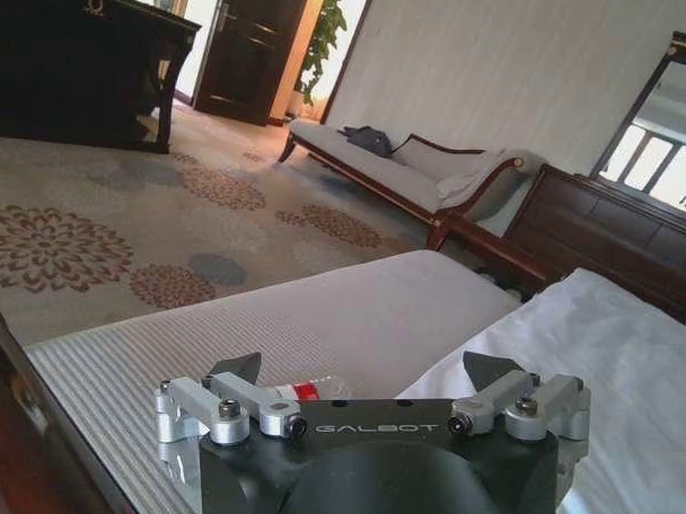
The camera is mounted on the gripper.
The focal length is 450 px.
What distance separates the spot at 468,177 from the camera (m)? Its depth is about 3.09 metres.
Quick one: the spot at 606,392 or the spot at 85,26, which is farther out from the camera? The spot at 85,26 is deeper.
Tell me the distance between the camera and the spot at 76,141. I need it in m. Roughly 2.42 metres from the viewpoint.
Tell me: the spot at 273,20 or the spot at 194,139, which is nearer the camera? Should be the spot at 194,139.
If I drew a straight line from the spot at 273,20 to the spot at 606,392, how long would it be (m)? Approximately 4.62 metres.
